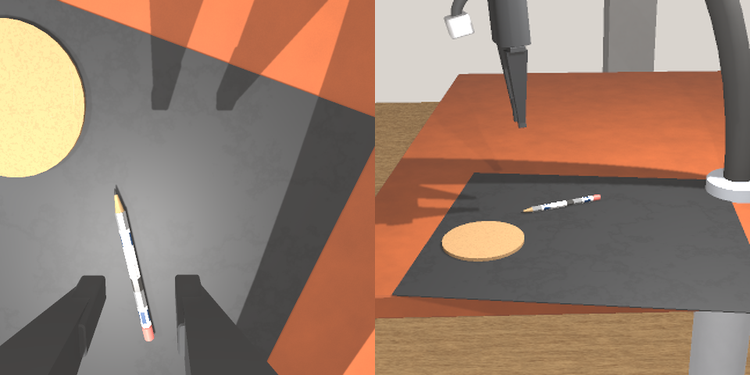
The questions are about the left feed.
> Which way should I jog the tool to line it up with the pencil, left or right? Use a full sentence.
Relative to my fingers, the pencil is on my left.
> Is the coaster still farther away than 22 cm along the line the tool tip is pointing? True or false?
False
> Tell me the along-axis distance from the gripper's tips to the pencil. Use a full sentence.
The remaining forward travel before the fingers are even with the pencil is 11.4 cm.
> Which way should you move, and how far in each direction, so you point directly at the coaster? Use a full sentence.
Aligning the claw with the coaster in the gripper frame takes 9.2 cm to the left and 7.6 cm up.
